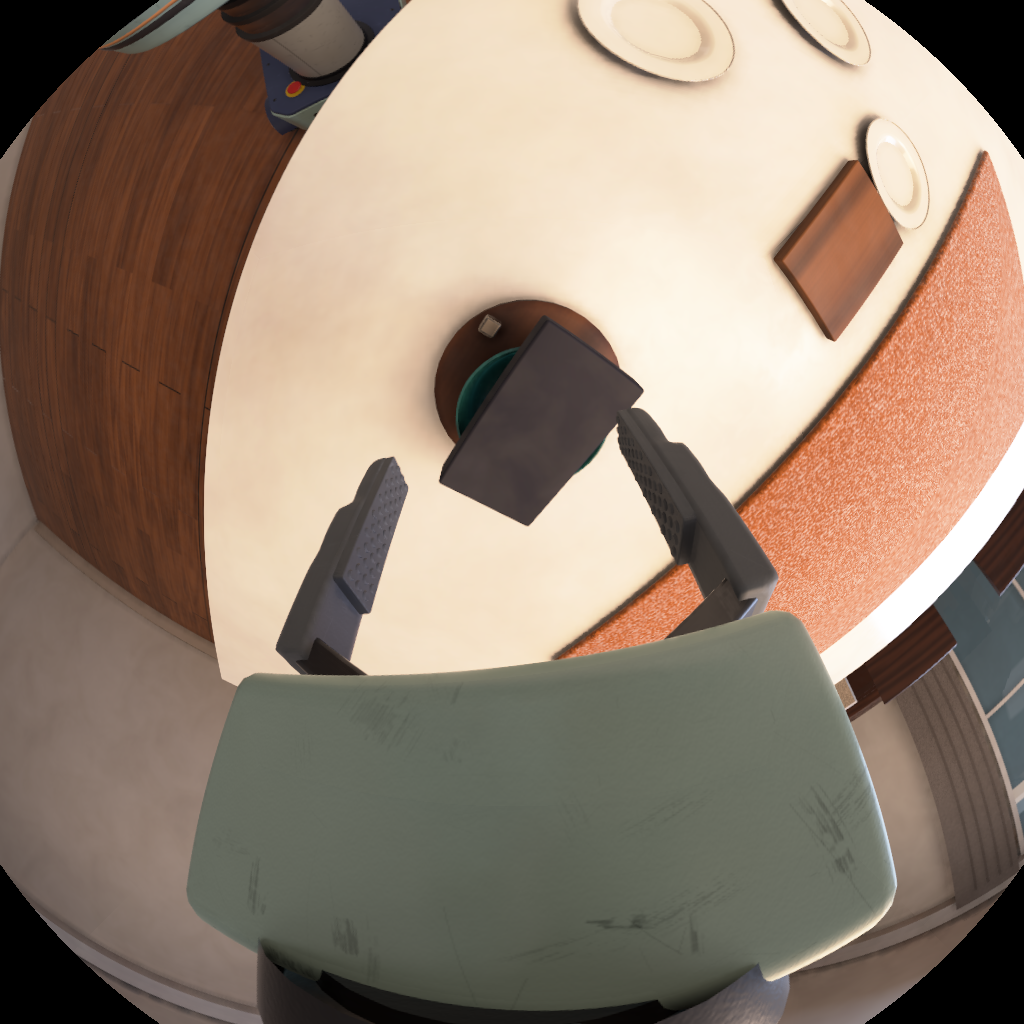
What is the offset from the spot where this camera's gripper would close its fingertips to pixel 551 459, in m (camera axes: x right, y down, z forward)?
(0.026, -0.010, 0.092)

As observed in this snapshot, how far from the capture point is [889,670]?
3.244 ft

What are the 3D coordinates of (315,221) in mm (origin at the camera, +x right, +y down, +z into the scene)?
(-142, -209, 186)

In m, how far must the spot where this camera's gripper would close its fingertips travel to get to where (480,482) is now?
0.103

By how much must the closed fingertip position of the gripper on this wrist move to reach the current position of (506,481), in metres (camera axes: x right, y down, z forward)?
(-0.002, 0.003, 0.101)

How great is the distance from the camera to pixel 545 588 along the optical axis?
0.422m

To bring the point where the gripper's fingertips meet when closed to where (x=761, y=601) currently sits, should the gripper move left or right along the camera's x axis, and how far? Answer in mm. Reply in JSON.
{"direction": "right", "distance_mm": 50}

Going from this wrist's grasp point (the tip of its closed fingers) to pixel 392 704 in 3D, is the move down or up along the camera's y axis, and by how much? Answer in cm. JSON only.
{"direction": "down", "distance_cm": 4.6}

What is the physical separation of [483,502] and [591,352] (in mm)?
116

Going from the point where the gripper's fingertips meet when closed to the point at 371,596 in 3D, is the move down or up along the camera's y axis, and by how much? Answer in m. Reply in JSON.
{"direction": "down", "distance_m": 0.046}

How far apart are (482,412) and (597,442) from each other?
7.0 cm

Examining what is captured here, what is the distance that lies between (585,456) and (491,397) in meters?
0.067

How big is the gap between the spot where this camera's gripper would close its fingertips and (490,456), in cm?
9.1

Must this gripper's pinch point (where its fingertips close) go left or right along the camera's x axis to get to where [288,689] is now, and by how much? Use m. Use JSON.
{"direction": "left", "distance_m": 0.031}

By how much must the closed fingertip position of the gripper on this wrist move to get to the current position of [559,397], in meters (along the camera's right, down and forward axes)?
(0.028, -0.041, 0.067)

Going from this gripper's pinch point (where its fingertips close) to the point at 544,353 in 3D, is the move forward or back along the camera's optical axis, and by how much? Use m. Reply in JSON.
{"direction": "forward", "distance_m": 0.052}

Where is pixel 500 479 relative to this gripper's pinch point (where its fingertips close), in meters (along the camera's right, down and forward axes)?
(-0.005, 0.002, 0.100)

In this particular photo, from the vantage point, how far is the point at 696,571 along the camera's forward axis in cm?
8.1

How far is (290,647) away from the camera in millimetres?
69

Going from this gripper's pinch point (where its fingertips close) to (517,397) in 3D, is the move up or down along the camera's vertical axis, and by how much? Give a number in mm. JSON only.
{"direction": "up", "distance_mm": 41}
